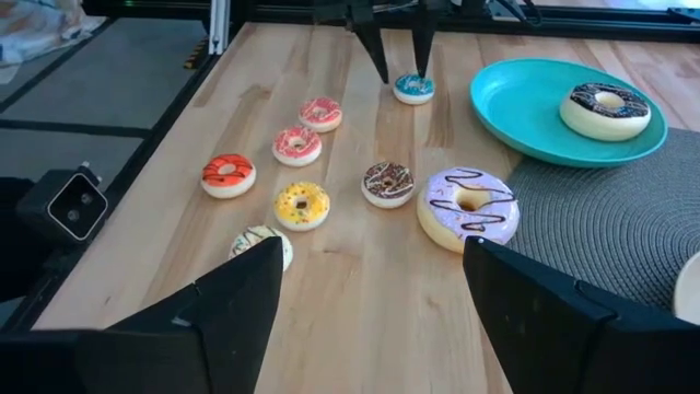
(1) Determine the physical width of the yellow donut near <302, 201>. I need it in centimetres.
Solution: 4.6cm wide.
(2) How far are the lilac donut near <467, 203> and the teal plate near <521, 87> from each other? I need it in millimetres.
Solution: Around 234mm.
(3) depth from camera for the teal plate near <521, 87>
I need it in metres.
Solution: About 0.449m from the camera.
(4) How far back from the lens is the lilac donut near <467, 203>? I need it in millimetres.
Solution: Around 305mm.
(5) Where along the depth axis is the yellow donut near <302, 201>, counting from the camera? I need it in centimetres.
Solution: The yellow donut near <302, 201> sits about 31.4cm away.
